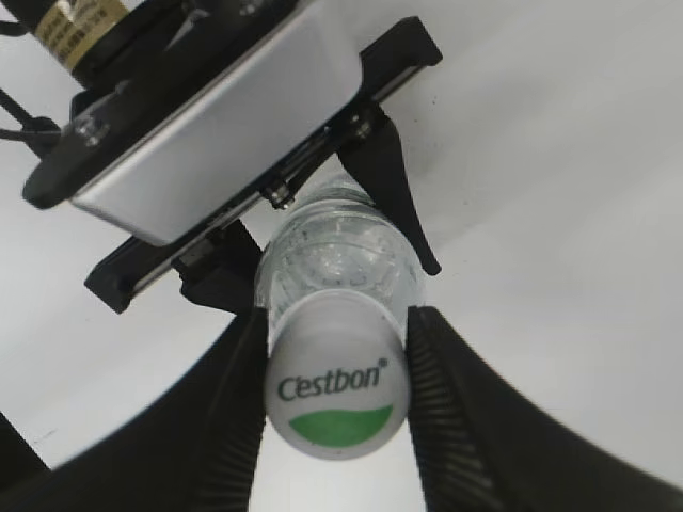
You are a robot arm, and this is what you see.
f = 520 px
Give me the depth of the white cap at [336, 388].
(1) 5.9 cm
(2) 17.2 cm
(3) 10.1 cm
(3)
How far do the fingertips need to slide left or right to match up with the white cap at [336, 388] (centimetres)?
Left by 0.1 cm
